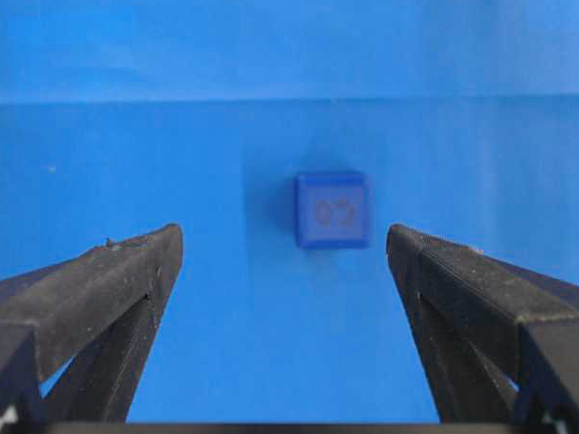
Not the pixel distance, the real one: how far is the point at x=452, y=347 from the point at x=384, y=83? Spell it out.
Ten inches

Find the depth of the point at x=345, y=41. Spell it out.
Fourteen inches

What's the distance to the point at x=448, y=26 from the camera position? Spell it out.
Fourteen inches

